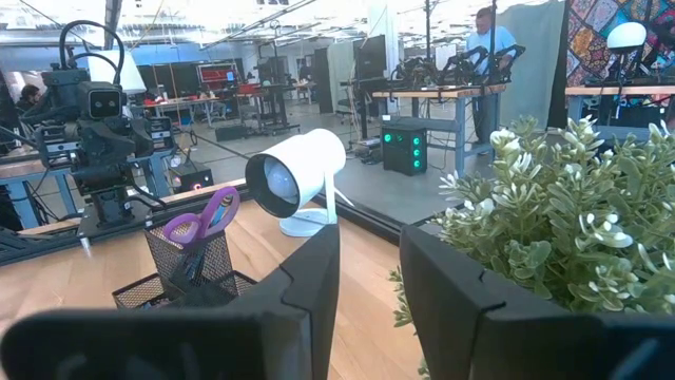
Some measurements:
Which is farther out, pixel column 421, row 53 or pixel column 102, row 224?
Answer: Pixel column 421, row 53
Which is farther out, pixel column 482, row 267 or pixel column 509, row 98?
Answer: Pixel column 509, row 98
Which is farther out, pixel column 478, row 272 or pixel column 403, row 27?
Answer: Pixel column 403, row 27
